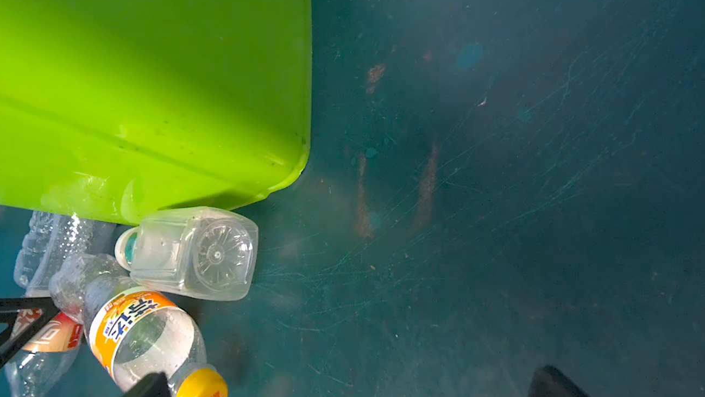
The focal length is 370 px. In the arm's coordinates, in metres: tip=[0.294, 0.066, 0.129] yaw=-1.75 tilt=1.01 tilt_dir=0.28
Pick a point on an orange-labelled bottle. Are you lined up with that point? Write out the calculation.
Orange-labelled bottle: pixel (139, 332)
Going straight down, the gripper lands at: (469, 367)
Gap right in the image: about -0.221 m
Gap up in the image: about 0.018 m
Image right, in the arm's axes = (cos(yaw), sin(yaw)) = (cos(-1.75), sin(-1.75)) = (-0.178, -0.984)
Image up, in the arm's axes = (-sin(yaw), cos(yaw)) = (0.984, -0.178)
Move = gap right * image right + gap up * image up = -0.221 * (-0.178, -0.984) + 0.018 * (0.984, -0.178) = (0.057, 0.214) m
New position = tip + move = (0.294, 0.066) + (0.057, 0.214) = (0.351, 0.280) m
Length of the move = sqrt(0.057^2 + 0.214^2) = 0.221 m
Lined up (within 0.02 m)? 0.221 >= 0.02, so no
